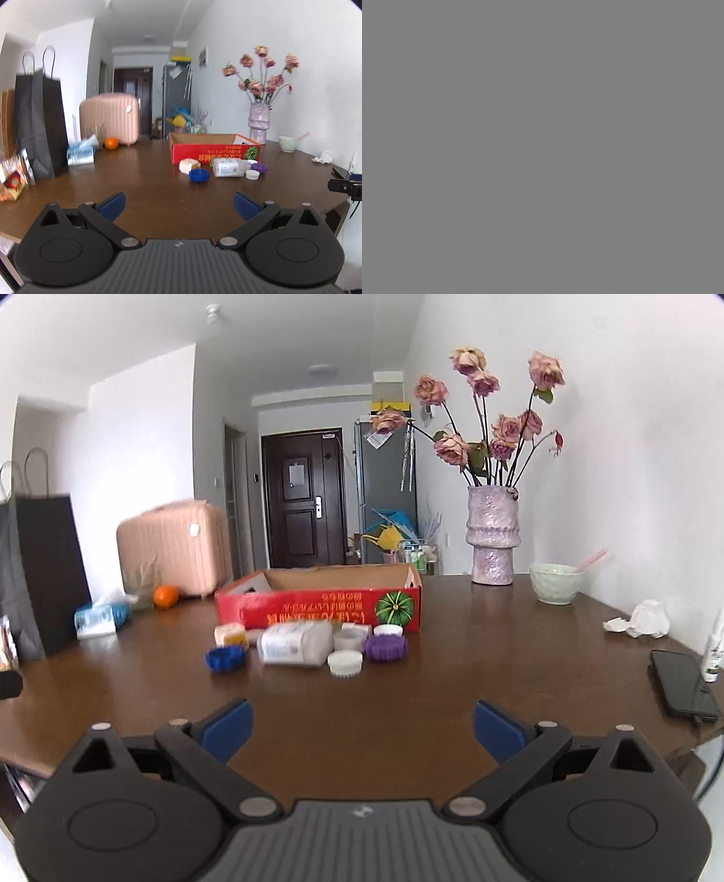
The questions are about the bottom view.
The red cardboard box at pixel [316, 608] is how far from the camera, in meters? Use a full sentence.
The red cardboard box at pixel [316, 608] has a depth from the camera of 0.518 meters.
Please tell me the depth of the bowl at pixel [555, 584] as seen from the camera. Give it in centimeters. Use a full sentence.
From where the picture was taken, the bowl at pixel [555, 584] is about 59.9 centimeters away.
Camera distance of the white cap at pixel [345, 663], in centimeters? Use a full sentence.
The camera is separated from the white cap at pixel [345, 663] by 39.2 centimeters.
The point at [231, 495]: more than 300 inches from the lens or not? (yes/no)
no
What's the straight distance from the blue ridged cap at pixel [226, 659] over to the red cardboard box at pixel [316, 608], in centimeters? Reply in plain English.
Straight-line distance, the blue ridged cap at pixel [226, 659] to the red cardboard box at pixel [316, 608]: 15.9 centimeters.
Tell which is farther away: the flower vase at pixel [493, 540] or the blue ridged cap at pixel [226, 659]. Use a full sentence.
Of the flower vase at pixel [493, 540] and the blue ridged cap at pixel [226, 659], the more distant from the viewpoint is the flower vase.
